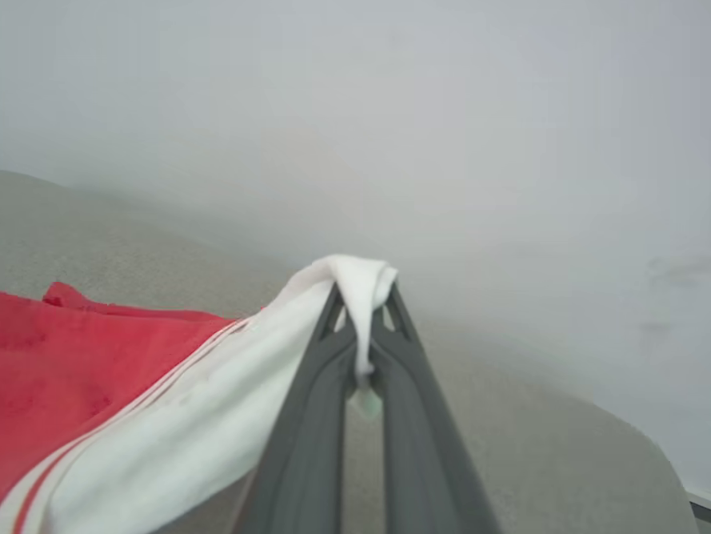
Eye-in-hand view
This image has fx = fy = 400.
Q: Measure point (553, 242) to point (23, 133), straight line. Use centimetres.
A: Approx. 107.2 centimetres
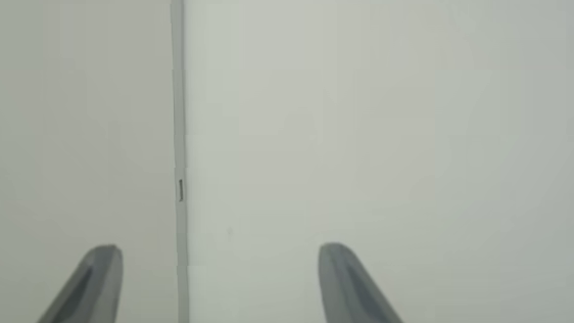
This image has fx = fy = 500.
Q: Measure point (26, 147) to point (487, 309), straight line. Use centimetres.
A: Approx. 64.0 centimetres
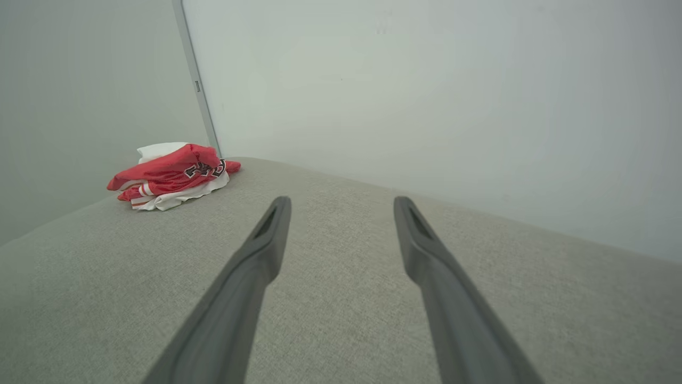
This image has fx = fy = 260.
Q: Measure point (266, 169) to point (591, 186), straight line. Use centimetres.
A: Approx. 60.2 centimetres
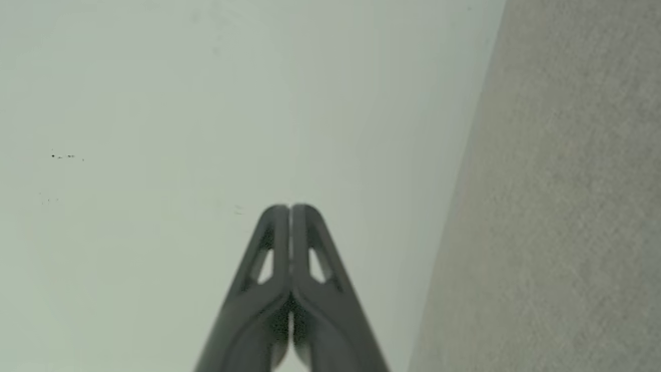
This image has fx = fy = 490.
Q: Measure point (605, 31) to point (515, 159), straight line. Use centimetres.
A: Approx. 9.8 centimetres
